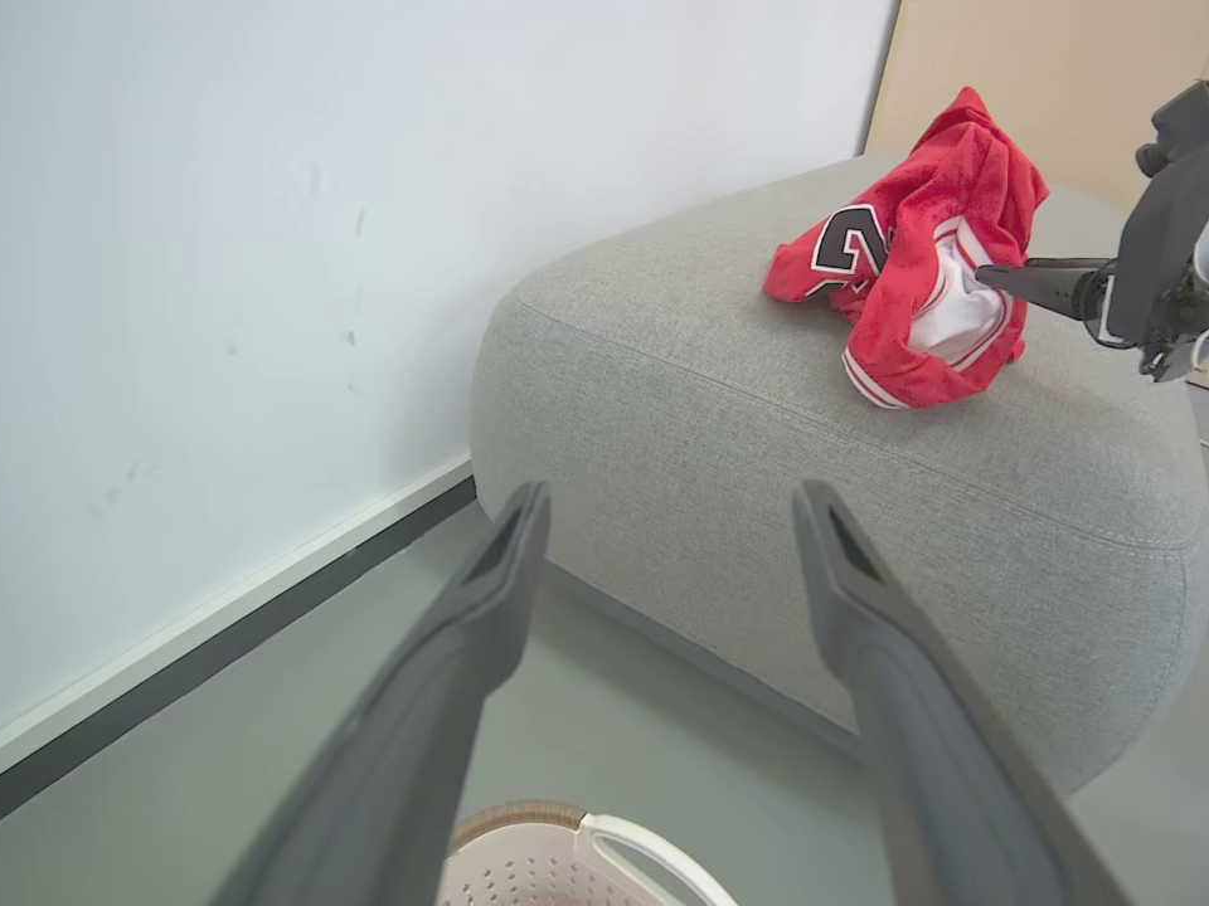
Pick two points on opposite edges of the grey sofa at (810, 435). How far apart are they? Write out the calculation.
True size ≈ 52.0 cm
Edges: (574, 251), (1163, 711)
Apparent size = √((1163 - 574)² + (711 - 251)²) = 747 px
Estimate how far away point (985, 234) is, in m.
0.38
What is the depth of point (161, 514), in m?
0.43
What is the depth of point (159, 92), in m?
0.33
